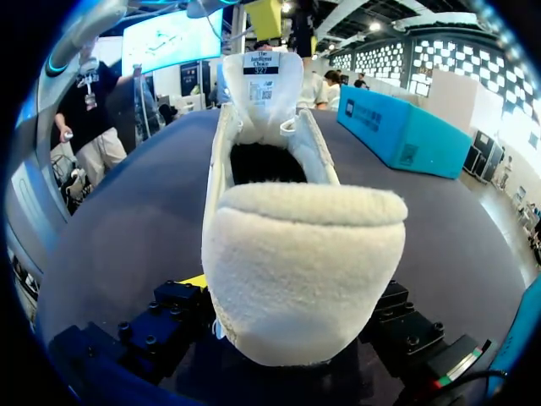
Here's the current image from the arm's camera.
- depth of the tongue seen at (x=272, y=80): 13 centimetres.
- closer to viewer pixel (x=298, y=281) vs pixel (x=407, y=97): Pixel (x=298, y=281).
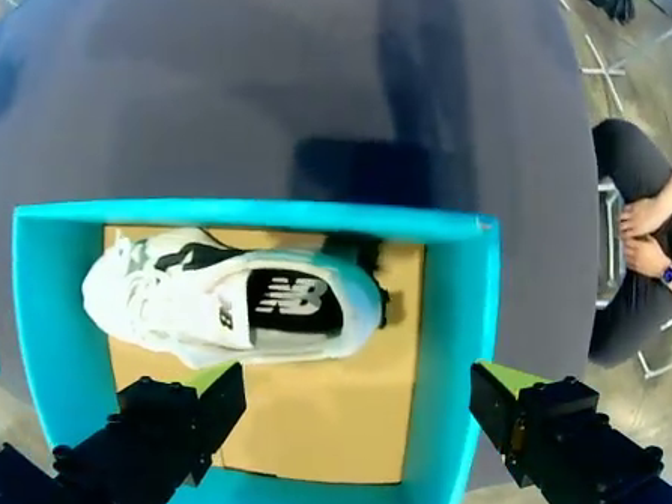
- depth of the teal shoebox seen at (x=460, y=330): 19 centimetres.
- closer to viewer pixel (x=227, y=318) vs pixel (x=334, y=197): Pixel (x=227, y=318).
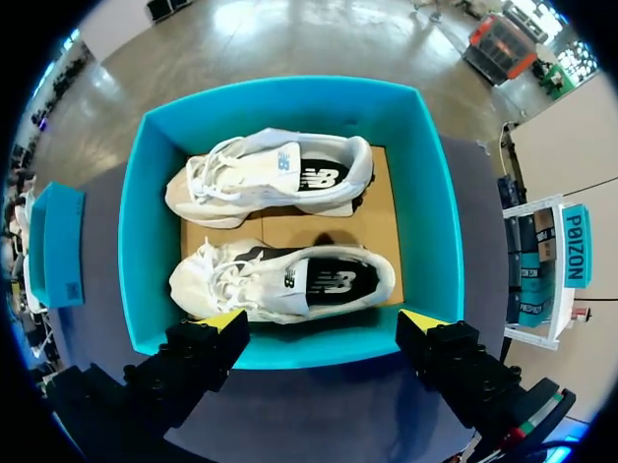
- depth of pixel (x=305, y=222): 31 centimetres.
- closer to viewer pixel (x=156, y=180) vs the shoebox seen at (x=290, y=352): The shoebox seen at (x=290, y=352).
